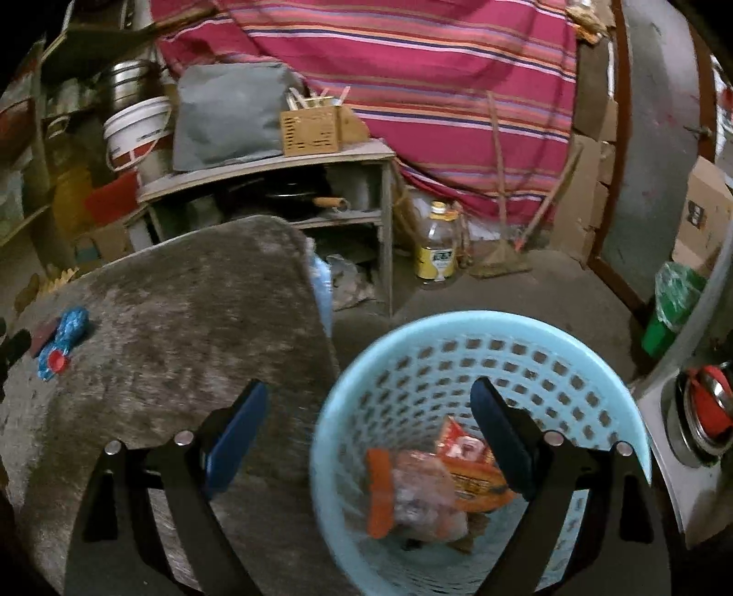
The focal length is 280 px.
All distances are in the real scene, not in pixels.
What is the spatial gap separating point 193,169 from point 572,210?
1761 mm

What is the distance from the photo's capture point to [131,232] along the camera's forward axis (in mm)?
575

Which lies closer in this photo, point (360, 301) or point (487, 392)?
point (487, 392)

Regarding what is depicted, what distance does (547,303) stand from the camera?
3.338 feet

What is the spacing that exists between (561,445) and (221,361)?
0.762 ft

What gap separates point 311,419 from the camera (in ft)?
0.567

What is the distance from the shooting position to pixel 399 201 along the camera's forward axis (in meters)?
1.001

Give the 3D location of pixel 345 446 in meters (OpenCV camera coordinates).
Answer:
(-0.015, 0.094, 0.165)

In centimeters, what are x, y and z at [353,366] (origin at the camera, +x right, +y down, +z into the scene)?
(-1.0, 4.5, 19.3)

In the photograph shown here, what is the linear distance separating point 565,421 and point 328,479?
0.234 m

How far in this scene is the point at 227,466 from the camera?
69mm

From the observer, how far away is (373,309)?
1029mm

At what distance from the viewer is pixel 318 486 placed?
0.413 feet

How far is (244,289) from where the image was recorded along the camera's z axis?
28.3cm

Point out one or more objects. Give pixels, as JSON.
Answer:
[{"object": "orange printed snack wrapper", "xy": [476, 477]}]

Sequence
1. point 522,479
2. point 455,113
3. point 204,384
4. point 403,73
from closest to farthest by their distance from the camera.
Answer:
1. point 522,479
2. point 204,384
3. point 403,73
4. point 455,113

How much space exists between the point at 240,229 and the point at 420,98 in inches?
35.82

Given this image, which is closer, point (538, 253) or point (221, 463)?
point (221, 463)
